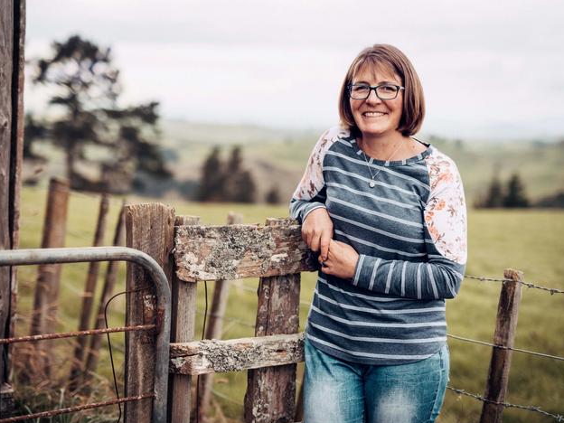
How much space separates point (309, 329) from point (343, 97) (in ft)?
3.98

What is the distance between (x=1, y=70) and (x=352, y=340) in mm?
2410

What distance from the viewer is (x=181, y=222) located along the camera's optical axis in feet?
9.62

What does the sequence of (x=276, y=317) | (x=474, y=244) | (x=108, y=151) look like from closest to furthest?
(x=276, y=317), (x=474, y=244), (x=108, y=151)

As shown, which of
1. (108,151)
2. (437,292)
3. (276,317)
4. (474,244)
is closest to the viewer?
(437,292)

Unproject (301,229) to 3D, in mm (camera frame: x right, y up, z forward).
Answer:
(102, -92, 3085)

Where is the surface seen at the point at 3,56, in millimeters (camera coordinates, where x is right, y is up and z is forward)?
(-1564, 870, 3260)

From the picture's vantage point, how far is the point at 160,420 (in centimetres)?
293

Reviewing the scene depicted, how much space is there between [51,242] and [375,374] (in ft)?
13.3

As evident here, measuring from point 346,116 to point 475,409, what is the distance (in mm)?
3933

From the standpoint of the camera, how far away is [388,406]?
2.77 m

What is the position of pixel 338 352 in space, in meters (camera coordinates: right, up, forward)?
(0.27, -0.68, 2.84)

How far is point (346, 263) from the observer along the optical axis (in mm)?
2753

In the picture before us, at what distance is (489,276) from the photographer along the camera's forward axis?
1453 centimetres

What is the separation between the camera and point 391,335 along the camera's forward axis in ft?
8.97

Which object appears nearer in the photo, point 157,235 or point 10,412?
point 157,235

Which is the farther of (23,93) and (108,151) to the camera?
(108,151)

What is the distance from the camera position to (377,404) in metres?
2.80

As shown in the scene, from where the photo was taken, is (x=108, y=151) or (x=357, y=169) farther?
(x=108, y=151)

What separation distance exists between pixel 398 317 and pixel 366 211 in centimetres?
52

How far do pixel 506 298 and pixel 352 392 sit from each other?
4.11ft

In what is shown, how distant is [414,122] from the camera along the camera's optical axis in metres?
2.88

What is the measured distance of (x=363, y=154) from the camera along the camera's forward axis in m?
2.90
